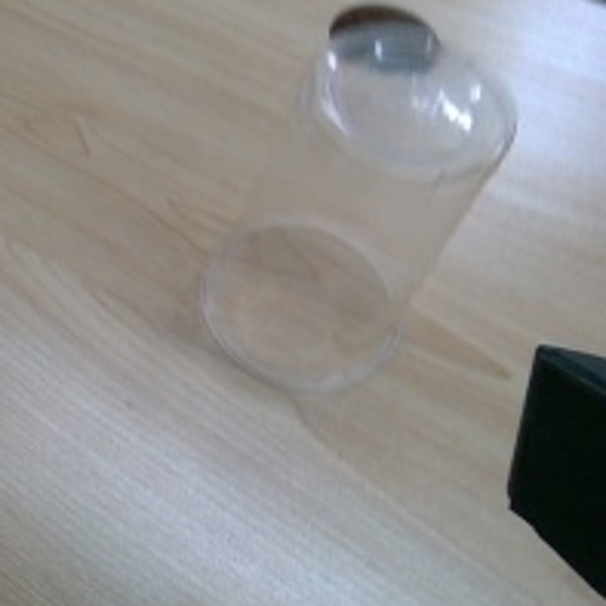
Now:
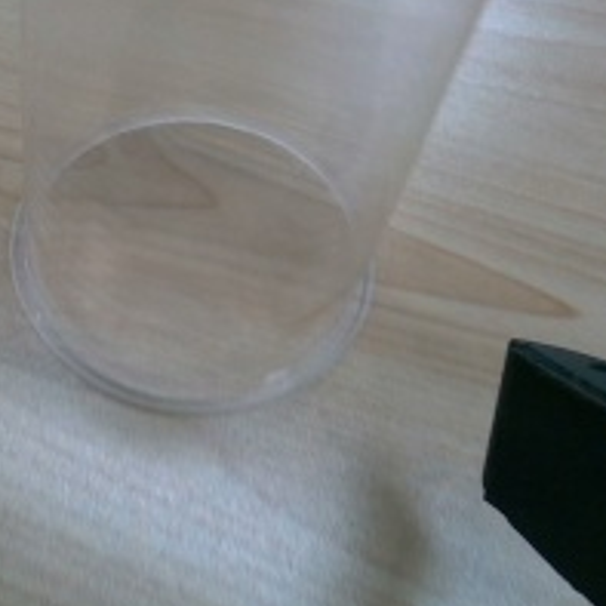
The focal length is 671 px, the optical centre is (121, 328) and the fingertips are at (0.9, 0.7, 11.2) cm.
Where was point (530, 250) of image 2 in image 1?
[492, 337]
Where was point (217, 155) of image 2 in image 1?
[322, 250]
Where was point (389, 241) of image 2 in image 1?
[409, 315]
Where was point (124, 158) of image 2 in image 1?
[270, 242]
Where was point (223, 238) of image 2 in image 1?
[318, 297]
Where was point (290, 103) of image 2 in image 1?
[368, 225]
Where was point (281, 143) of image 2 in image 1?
[359, 247]
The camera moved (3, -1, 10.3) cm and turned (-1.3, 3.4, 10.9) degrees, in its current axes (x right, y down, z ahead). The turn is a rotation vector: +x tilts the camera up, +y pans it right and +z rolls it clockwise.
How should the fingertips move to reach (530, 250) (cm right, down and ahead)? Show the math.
Match in image 1: (492, 337)
Lens distortion: small
Corrected for the turn = (492, 337) rotated by (1.3, -3.4, -10.9) degrees = (436, 257)
Shift in x = 436 − 530 = -94 px
Pixels from centre = 436 − 121 = 315 px
Depth = (focal length × move right − pixels from centre × move ahead) / shift = (671 × 3 − 315 × 10.3) / (-94) = (2013 − 3244.5) / (-94) = -1231.5 / (-94) = 13.1 cm
Right of the camera = (x − centre x) × depth / focal length = (530 − 121) × 13.1 / 671 = 8.0 cm
Down from the camera = (y − centre y) × depth / focal length = (250 − 328) × 13.1 / 671 = -1.5 cm
From the fingertips = (right, down, depth) − fingertips = (8.0, -1.5, 13.1) − (0.9, 0.7, 11.2) = (7.1, -2.2, 1.9) cm
If I closed now, would that point be between the fingertips? no
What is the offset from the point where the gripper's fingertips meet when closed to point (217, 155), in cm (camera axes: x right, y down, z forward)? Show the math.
Match in image 1: (322, 250)
Lens distortion: small
Corrected for the turn = (322, 250) rotated by (1.3, -3.4, -10.9) degrees = (261, 203)
Shift in y = 203 − 155 = 48 px
Pixels from centre = 203 − 328 = -125 px
Depth = (focal length × move down − pixels from centre × move ahead) / shift = (671 × (-1) − (-125) × 10.3) / 48 = (-671 − (-1287.5)) / 48 = 616.5 / 48 = 12.8 cm
Right of the camera = (x − centre x) × depth / focal length = (217 − 121) × 12.8 / 671 = 1.8 cm
Down from the camera = (y − centre y) × depth / focal length = (155 − 328) × 12.8 / 671 = -3.3 cm
From the fingertips = (right, down, depth) − fingertips = (1.8, -3.3, 12.8) − (0.9, 0.7, 11.2) = (0.9, -4.0, 1.6) cm
If I closed now, would that point be between the fingertips? no
